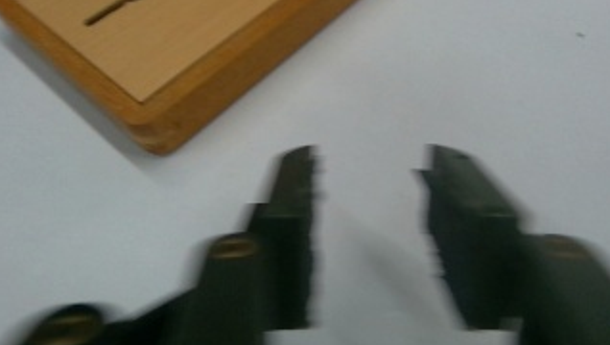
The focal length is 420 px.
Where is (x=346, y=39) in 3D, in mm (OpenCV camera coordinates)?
(19, -60, 184)

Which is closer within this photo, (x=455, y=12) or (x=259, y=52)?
(x=259, y=52)

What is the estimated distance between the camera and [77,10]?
0.177 metres

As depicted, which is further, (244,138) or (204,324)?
(244,138)

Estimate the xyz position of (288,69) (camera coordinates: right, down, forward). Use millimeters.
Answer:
(-7, -44, 178)

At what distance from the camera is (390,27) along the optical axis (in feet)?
0.607

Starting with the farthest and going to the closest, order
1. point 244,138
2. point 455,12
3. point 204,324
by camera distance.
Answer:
point 455,12
point 244,138
point 204,324

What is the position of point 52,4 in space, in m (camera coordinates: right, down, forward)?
(-0.106, -0.071, 0.180)

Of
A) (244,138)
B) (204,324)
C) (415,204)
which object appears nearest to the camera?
(204,324)

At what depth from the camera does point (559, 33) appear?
17.4 cm

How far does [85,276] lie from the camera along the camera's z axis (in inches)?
5.60

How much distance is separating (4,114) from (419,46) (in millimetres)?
177

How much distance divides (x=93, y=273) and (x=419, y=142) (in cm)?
12.1

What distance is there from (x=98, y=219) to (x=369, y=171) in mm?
97

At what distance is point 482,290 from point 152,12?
0.161m

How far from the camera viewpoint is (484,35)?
0.582 ft

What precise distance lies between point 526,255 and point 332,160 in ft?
0.310

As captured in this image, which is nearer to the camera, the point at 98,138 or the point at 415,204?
the point at 415,204

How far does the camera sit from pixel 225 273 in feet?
0.212

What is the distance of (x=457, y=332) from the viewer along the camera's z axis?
0.396 ft

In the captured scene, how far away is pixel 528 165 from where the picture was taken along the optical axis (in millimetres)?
144

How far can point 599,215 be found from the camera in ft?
0.435
